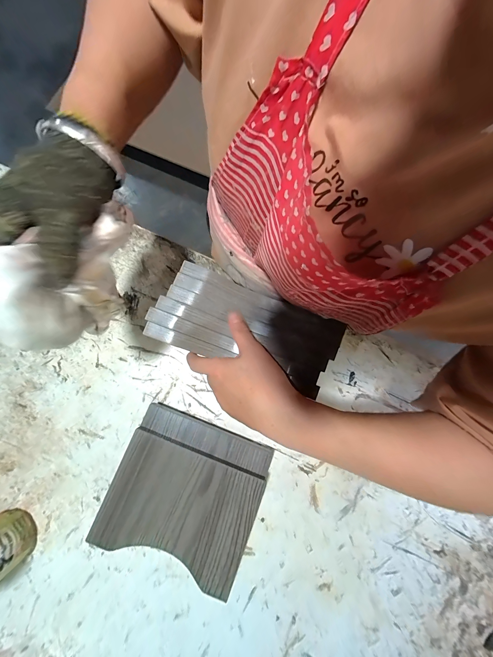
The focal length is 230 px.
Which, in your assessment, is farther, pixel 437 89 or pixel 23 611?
pixel 23 611

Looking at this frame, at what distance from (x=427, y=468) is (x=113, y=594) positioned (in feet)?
1.450

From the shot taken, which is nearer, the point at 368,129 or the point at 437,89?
the point at 437,89

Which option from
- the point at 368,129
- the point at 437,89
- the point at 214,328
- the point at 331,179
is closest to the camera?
the point at 437,89

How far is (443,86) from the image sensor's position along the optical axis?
0.357 ft

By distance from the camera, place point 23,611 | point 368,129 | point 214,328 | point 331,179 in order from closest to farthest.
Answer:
1. point 368,129
2. point 331,179
3. point 214,328
4. point 23,611

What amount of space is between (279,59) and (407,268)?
146mm

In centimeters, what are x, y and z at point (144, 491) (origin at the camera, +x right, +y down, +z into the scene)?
(-13.6, 21.7, 31.1)

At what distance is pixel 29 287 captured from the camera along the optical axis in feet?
0.516

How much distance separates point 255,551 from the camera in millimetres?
346

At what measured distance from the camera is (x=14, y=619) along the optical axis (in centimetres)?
31.7

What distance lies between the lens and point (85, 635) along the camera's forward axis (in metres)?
0.316

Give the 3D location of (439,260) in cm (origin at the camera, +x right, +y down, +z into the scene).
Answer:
(11.7, -4.1, 14.2)

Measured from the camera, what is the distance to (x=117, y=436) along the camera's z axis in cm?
36.5

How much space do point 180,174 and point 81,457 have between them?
57.93 inches

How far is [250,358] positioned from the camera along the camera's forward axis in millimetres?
229

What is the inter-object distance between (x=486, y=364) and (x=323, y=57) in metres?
0.223

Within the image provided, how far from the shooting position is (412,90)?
11.4 cm

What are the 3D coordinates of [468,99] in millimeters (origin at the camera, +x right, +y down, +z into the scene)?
(101, -104, 106)

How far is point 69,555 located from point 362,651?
1.441ft

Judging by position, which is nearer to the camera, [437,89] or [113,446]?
[437,89]

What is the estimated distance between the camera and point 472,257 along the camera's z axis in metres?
0.132

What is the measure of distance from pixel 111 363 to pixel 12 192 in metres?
0.272
